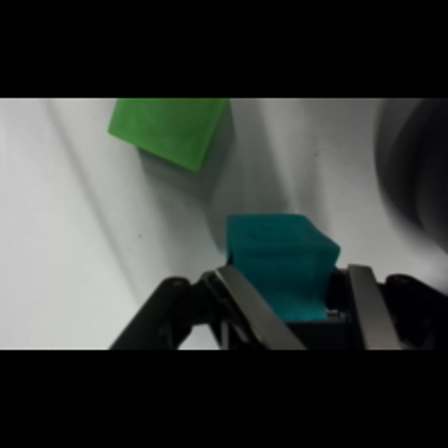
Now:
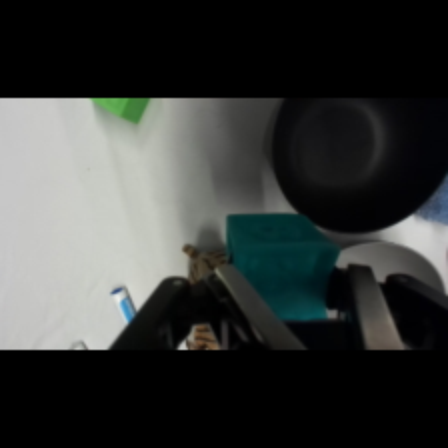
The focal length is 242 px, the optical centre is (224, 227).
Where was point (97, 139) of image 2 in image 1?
[146, 194]
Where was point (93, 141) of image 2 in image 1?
[141, 198]
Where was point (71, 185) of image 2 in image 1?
[117, 259]
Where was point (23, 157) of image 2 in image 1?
[48, 232]
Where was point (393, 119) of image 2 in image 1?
out of view
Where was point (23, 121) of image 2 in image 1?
[42, 184]
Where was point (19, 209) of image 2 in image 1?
[51, 299]
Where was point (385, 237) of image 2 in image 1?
out of view
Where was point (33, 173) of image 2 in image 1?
[64, 251]
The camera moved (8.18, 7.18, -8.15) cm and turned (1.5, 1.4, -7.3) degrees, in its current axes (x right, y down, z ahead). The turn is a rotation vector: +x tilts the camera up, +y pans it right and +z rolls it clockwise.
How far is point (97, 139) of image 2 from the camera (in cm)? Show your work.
Match in image 1: (146, 194)
Lens distortion: small
With the camera's turn undone = (146, 194) rotated by (-1.5, -1.4, 7.3) degrees = (144, 190)
Disparity in y = 190 - 139 = 51 px
Pixels from centre = 190 - 227 = -37 px
Depth = (focal length * move down - pixels from centre * move ahead) / disparity = (242 * 7.18 - (-37) * (-8.15)) / 51 = (1737.56 - 301.55) / 51 = 1436.01 / 51 = 28.2 cm
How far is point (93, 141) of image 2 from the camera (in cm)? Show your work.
Match in image 1: (141, 198)
Lens distortion: small
With the camera's turn undone = (141, 198) rotated by (-1.5, -1.4, 7.3) degrees = (139, 193)
Disparity in y = 193 - 141 = 52 px
Pixels from centre = 193 - 227 = -34 px
Depth = (focal length * move down - pixels from centre * move ahead) / disparity = (242 * 7.18 - (-34) * (-8.15)) / 52 = (1737.56 - 277.1) / 52 = 1460.46 / 52 = 28.1 cm
